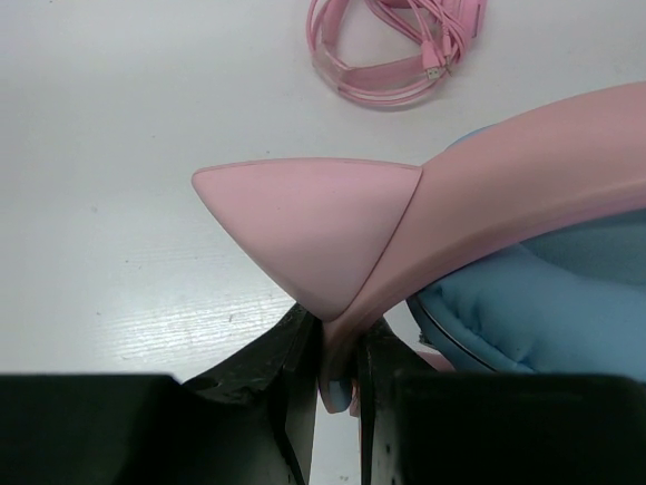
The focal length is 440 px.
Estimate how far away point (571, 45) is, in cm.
56.7
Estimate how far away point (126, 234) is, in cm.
48.3
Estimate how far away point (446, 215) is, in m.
0.085
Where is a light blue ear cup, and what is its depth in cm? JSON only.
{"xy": [607, 296], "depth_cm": 9.5}
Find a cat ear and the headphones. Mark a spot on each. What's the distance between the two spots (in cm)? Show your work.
Cat ear: at (315, 221), depth ≈ 9.9 cm
Headphones: at (447, 11), depth ≈ 46.2 cm
Gap across the image ≈ 27.3 cm
Depth gap = 46.2 - 9.9 = 36.3 cm
Distance = √(gap across the image² + depth gap²) = √(27.3² + 36.3²) = 45.4 cm
